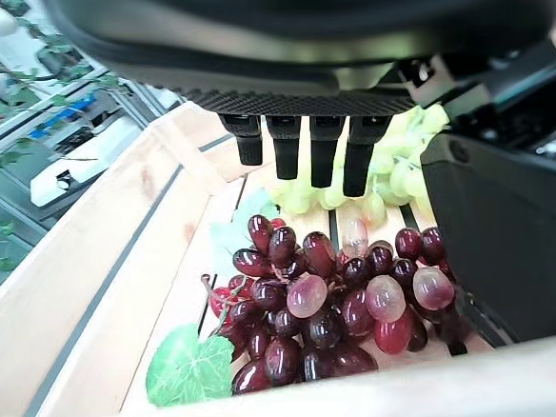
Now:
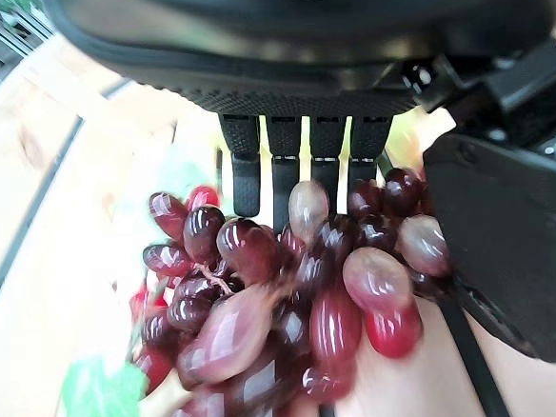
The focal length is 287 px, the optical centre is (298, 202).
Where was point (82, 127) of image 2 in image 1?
[181, 171]
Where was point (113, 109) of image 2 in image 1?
[204, 161]
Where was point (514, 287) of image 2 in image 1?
on the gripper
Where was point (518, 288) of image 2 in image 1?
on the gripper
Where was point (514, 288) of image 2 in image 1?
on the gripper
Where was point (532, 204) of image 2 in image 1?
on the gripper
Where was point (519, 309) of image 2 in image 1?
on the gripper
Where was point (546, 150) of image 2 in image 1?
on the gripper
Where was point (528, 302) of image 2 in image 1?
on the gripper
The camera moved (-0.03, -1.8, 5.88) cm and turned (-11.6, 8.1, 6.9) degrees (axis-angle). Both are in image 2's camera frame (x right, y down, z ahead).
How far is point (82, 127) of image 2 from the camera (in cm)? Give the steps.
Same point in image 1: (181, 171)
Lens distortion: small
Corrected for the turn = (181, 171) rotated by (11.6, -8.1, -6.9) degrees = (117, 124)
Disparity in x = 117 - 82 = 35 px
Pixels from centre = 117 - 298 = -181 px
Depth = (focal length * move right - pixels from centre * move ahead) / disparity = (287 * (-0.03) - (-181) * 5.88) / 35 = (-8.61 - (-1064.28)) / 35 = 1055.67 / 35 = 30.2 cm
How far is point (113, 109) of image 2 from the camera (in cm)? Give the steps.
Same point in image 1: (204, 161)
Lens distortion: small
Corrected for the turn = (204, 161) rotated by (11.6, -8.1, -6.9) degrees = (142, 110)
Disparity in x = 142 - 113 = 29 px
Pixels from centre = 142 - 298 = -156 px
Depth = (focal length * move right - pixels from centre * move ahead) / disparity = (287 * (-0.03) - (-156) * 5.88) / 29 = (-8.61 - (-917.28)) / 29 = 908.67 / 29 = 31.3 cm
